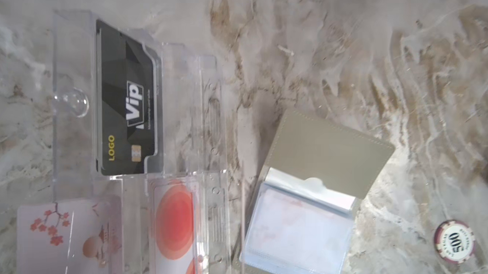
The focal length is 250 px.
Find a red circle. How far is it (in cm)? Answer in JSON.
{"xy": [176, 210], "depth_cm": 19.3}
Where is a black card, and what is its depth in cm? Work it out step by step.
Location: (126, 112)
Edge pixels: (125, 35), (126, 174)
Size in the image = √((126 - 125)² + (174 - 35)²) = 139 px
Real size ≈ 9.1 cm
Depth = focal length × real size / size in the image = 250 × 9.1 / 139 = 16.4 cm
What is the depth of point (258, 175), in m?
0.250
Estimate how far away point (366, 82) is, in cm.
25.9
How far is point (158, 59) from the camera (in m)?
0.203
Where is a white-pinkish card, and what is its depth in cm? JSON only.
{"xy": [70, 239], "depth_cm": 14.9}
